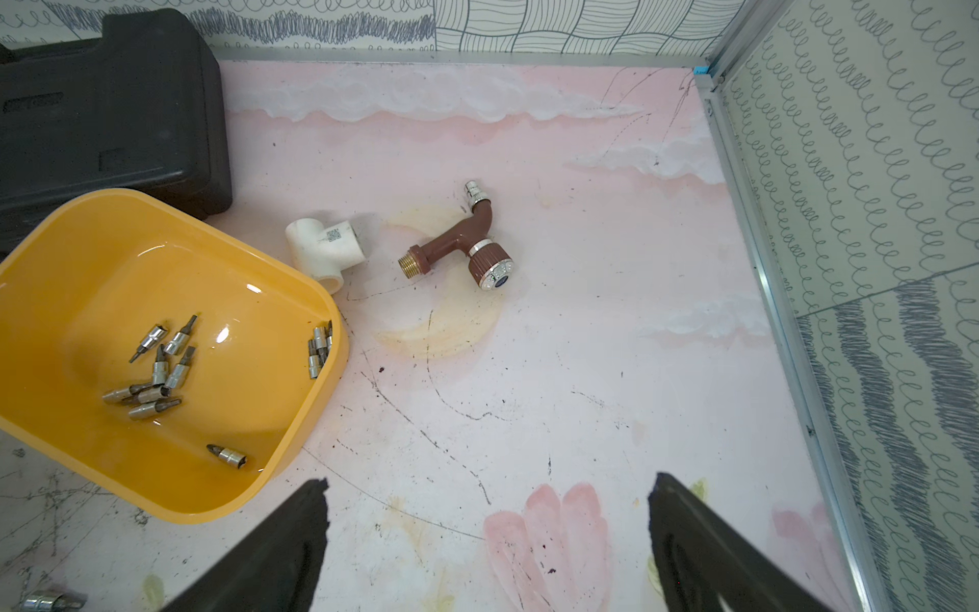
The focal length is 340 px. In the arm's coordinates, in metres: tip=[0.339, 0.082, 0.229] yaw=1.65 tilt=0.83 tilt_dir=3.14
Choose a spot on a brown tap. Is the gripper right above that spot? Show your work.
Brown tap: at (468, 231)
Spot straight below the gripper: (465, 457)
Gap right in the image ≈ -0.002 m
Gap up in the image ≈ 0.187 m
Image right, in the arm's axes = (cos(yaw), sin(yaw)) = (cos(1.65), sin(1.65)) = (-0.079, 0.997)
Image up, in the arm's axes = (-sin(yaw), cos(yaw)) = (-0.997, -0.079)
Move = gap right × image right + gap up × image up = -0.002 × (-0.079, 0.997) + 0.187 × (-0.997, -0.079) = (-0.186, -0.017) m
Target = tip + move = (0.339, 0.082) + (-0.186, -0.017) = (0.153, 0.065) m
Distance to move = √((-0.186)² + (-0.017)²) = 0.187 m
Lined up (within 0.02 m)? 0.187 ≥ 0.02, so no
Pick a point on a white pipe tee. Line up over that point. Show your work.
White pipe tee: at (324, 250)
Spot straight below the gripper: (465, 457)
Gap right in the image ≈ -0.128 m
Gap up in the image ≈ 0.157 m
Image right, in the arm's axes = (cos(yaw), sin(yaw)) = (cos(1.65), sin(1.65)) = (-0.079, 0.997)
Image up, in the arm's axes = (-sin(yaw), cos(yaw)) = (-0.997, -0.079)
Move = gap right × image right + gap up × image up = -0.128 × (-0.079, 0.997) + 0.157 × (-0.997, -0.079) = (-0.146, -0.140) m
Target = tip + move = (0.339, 0.082) + (-0.146, -0.140) = (0.193, -0.058) m
Distance to move = √((-0.146)² + (-0.140)²) = 0.202 m
Lined up to begin with (within 0.02 m)? 0.202 ≥ 0.02, so no
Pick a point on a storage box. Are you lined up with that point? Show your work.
Storage box: at (212, 264)
Spot straight below the gripper: (465, 457)
Gap right in the image ≈ -0.239 m
Gap up in the image ≈ 0.153 m
Image right, in the arm's axes = (cos(yaw), sin(yaw)) = (cos(1.65), sin(1.65)) = (-0.079, 0.997)
Image up, in the arm's axes = (-sin(yaw), cos(yaw)) = (-0.997, -0.079)
Move = gap right × image right + gap up × image up = -0.239 × (-0.079, 0.997) + 0.153 × (-0.997, -0.079) = (-0.134, -0.250) m
Target = tip + move = (0.339, 0.082) + (-0.134, -0.250) = (0.205, -0.168) m
Distance to move = √((-0.134)² + (-0.250)²) = 0.284 m
Lined up (within 0.02 m)? 0.284 ≥ 0.02, so no
